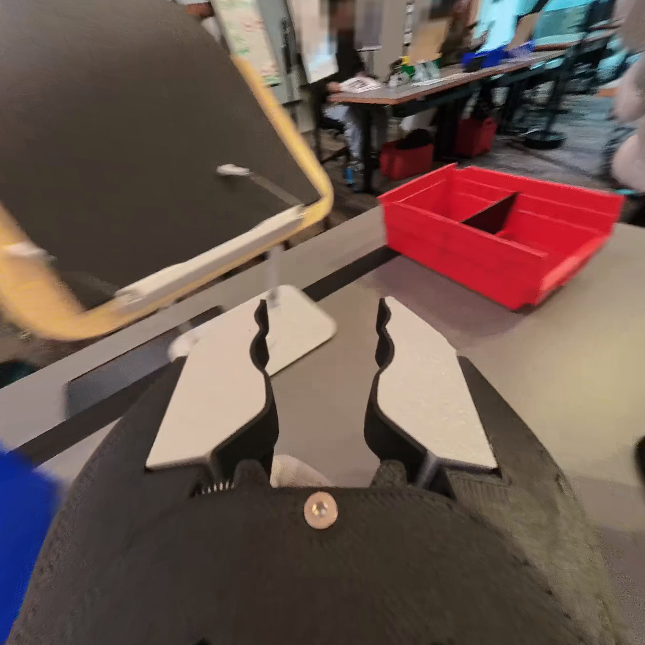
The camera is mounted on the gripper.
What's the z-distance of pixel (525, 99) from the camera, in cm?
336.9cm
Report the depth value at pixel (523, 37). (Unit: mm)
2455mm
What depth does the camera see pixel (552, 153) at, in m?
2.734m
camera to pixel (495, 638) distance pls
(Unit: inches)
1.4in
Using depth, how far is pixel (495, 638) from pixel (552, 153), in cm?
395.4cm
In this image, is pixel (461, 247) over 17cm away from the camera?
yep
